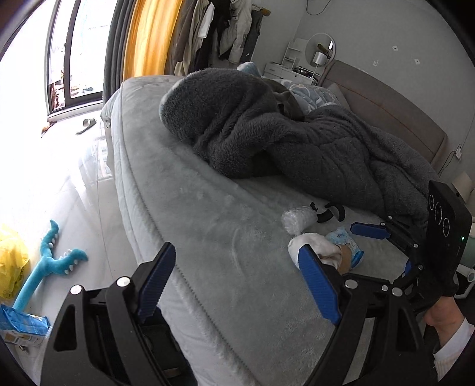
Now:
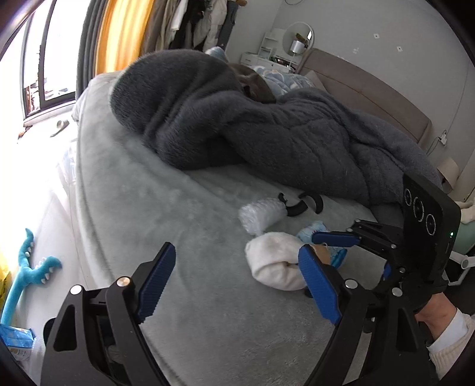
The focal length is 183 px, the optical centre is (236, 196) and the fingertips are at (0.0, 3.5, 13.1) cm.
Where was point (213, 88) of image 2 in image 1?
[258, 108]
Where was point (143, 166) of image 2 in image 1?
[197, 172]
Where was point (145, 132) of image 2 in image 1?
[197, 142]
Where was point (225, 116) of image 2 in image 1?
[273, 137]
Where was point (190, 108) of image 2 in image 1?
[244, 127]
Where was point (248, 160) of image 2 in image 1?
[286, 173]
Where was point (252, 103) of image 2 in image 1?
[291, 125]
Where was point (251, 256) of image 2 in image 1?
[293, 250]
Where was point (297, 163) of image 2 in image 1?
[326, 178]
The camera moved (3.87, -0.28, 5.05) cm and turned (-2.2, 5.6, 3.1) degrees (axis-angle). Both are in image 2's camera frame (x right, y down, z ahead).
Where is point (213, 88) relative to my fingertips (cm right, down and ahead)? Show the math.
In image 1: (258, 108)
Lens distortion: too large to triangulate
Estimated depth ≈ 24.6 cm
Right of the camera ≈ -3.6 cm
Down from the camera ≈ -16.8 cm
From the fingertips = (right, down, depth) − fingertips = (-3.6, -16.8, 24.6) − (0.0, 3.5, 13.1) = (-3.6, -20.3, 11.5) cm
Between the fingers? no
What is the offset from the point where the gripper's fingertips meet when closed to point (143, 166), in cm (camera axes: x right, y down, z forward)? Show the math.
In image 1: (197, 172)
Lens distortion: too large to triangulate
Estimated depth ≈ 23.8 cm
Right of the camera ≈ -13.4 cm
Down from the camera ≈ -4.4 cm
From the fingertips = (right, down, depth) − fingertips = (-13.4, -4.4, 23.8) − (0.0, 3.5, 13.1) = (-13.4, -7.9, 10.7) cm
Between the fingers? no
